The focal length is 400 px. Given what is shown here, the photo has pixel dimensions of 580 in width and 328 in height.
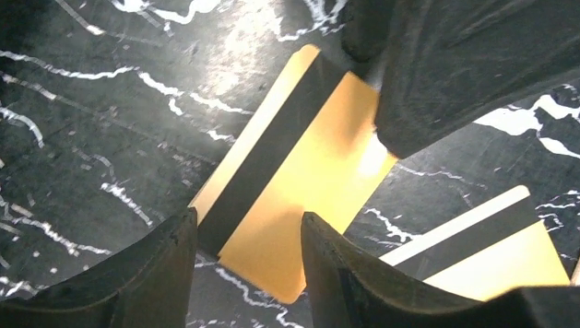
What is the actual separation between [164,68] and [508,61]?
0.402 ft

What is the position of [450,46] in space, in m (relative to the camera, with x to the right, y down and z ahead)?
(0.036, -0.027, 0.094)

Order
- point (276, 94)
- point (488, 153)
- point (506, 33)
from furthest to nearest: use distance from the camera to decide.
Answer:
point (488, 153) → point (276, 94) → point (506, 33)

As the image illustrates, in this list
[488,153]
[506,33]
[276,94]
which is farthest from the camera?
[488,153]

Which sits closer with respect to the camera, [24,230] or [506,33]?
[506,33]

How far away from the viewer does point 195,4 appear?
16.0 centimetres

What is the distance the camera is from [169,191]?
0.168 metres

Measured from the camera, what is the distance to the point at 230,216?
0.501 ft

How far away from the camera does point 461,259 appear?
18.3 cm

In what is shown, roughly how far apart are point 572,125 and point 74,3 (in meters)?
0.214

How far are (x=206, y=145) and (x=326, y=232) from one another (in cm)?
7.4

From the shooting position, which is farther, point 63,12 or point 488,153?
point 488,153

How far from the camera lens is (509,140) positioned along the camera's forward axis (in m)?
0.178

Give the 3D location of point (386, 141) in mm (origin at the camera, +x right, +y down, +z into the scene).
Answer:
(27, -6, 114)

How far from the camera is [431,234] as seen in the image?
0.180 meters

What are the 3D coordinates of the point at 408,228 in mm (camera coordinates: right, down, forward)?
(51, 28, 179)

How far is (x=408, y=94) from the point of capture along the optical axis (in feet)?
0.337

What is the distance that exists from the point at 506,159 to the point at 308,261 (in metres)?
0.105

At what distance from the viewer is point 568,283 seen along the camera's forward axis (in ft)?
0.615

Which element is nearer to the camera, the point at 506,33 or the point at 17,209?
the point at 506,33

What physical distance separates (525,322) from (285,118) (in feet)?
0.399

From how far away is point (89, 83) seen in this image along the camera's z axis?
0.160 meters

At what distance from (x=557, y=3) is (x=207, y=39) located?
0.117 metres
